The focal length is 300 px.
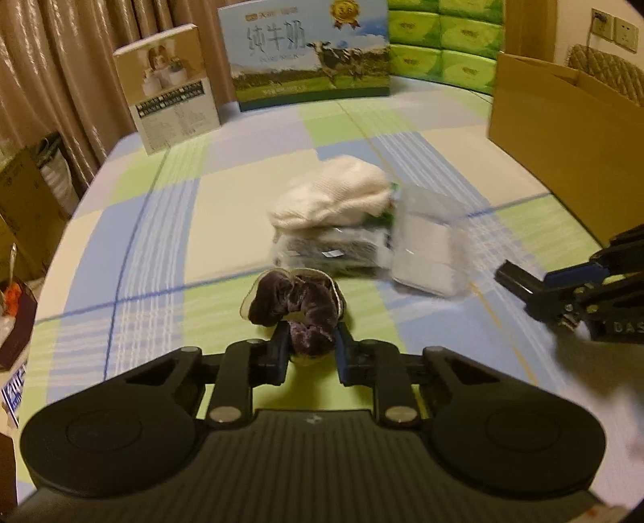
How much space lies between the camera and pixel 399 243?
9.54 inches

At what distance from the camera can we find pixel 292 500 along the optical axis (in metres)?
0.038

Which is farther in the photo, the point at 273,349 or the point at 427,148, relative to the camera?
the point at 427,148

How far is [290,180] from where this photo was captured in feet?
1.052

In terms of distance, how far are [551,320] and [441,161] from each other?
22.4 centimetres

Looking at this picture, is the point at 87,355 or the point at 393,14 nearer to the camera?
the point at 87,355

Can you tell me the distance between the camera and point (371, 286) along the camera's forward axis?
0.218 m

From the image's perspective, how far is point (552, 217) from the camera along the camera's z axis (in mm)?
244

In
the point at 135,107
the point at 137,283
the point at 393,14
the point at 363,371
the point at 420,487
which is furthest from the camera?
the point at 393,14

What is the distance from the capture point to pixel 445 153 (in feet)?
1.094

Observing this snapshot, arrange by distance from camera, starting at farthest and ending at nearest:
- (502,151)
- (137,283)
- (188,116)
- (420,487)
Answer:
(188,116)
(502,151)
(137,283)
(420,487)

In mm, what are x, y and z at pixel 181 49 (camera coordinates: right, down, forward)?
(-197, -306, 336)

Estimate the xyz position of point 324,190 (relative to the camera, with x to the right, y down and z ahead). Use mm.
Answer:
(8, -48, 219)

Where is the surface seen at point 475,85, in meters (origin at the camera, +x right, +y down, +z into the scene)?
(0.335, -0.355, 0.489)

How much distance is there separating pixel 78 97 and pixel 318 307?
1.524m

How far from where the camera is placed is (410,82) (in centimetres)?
54.4

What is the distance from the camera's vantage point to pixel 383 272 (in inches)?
8.90

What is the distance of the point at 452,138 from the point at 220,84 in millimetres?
1132

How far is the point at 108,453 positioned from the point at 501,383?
95mm

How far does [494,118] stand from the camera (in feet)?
1.069

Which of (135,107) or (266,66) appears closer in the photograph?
(135,107)

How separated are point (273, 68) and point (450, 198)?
0.366 m

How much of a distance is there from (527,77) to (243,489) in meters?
0.407
